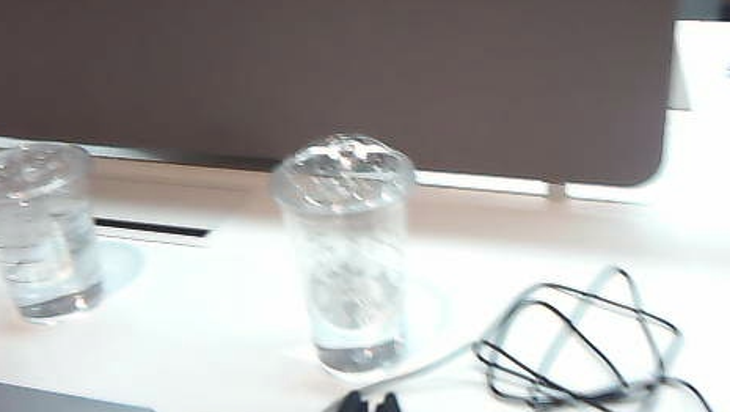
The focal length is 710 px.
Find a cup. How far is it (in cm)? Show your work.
Pixel: (22, 194)
Opposite edges: (17, 146), (36, 318)
Size in pixels = √((36 - 17)² + (318 - 146)²) = 173 px
True size ≈ 13.6 cm
Distance from the camera = focal length · true size / size in pixels = 710 · 13.6 / 173 = 55.8 cm
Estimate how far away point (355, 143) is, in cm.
49.6
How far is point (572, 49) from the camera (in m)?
0.644
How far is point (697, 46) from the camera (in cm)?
119.4
